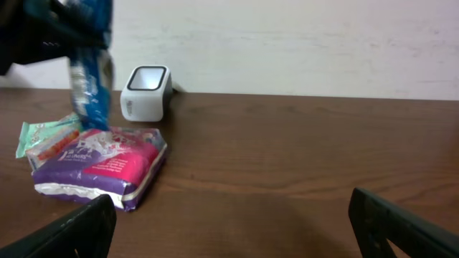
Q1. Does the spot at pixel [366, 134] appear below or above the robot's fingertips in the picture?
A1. Above

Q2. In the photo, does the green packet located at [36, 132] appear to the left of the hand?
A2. Yep

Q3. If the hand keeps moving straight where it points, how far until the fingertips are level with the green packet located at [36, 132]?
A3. About 11in

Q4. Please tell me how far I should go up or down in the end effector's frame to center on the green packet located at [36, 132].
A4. 4in down

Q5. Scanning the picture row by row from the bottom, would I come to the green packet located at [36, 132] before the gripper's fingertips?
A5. Nope

